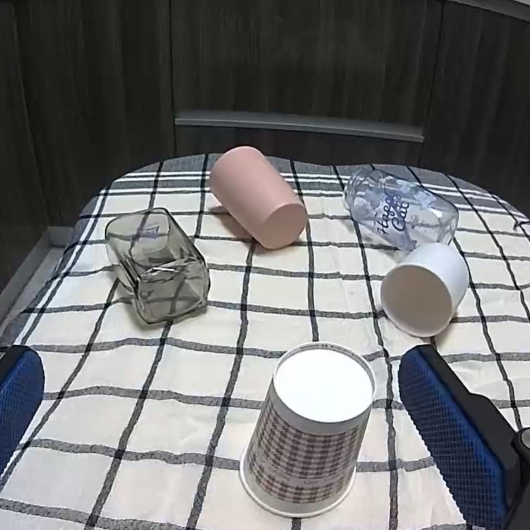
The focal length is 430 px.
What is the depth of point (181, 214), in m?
0.50
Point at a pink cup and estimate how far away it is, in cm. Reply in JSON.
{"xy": [247, 185], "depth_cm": 44.5}
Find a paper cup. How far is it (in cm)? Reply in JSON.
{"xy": [298, 462], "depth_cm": 18.9}
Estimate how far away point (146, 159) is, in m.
1.05
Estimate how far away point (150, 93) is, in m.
0.96
